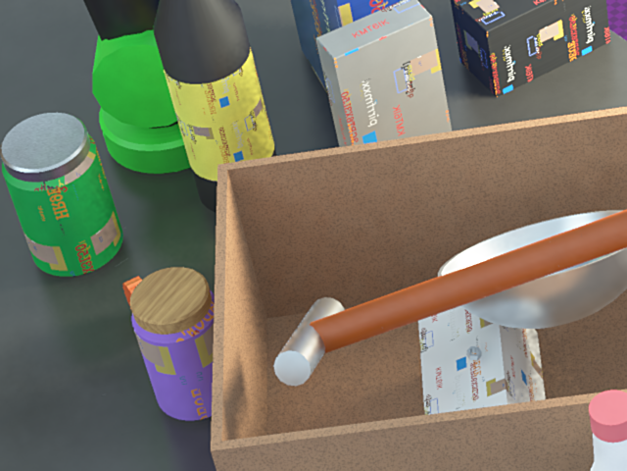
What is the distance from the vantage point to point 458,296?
5.290ft

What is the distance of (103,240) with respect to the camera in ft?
6.438

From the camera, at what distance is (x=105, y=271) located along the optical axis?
1.978m

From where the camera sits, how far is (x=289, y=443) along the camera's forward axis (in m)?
1.567

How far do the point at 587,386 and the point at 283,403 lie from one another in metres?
0.242

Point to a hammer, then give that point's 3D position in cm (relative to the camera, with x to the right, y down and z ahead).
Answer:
(442, 293), at (9.1, 4.1, 161.5)

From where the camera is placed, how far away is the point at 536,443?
1.570 metres

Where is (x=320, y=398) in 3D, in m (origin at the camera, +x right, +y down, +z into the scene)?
(0.006, 0.130, 1.819)

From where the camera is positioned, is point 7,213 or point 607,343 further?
point 7,213

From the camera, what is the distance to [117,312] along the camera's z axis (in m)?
1.937

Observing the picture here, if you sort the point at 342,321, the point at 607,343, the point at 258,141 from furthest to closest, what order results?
the point at 258,141, the point at 607,343, the point at 342,321

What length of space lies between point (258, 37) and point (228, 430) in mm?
656

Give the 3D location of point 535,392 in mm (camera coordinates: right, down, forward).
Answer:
(168, 119, 1729)

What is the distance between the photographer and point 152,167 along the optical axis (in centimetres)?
205.1

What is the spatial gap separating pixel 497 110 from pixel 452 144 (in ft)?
0.924

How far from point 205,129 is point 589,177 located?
1.124ft

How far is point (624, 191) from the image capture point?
180.6 centimetres
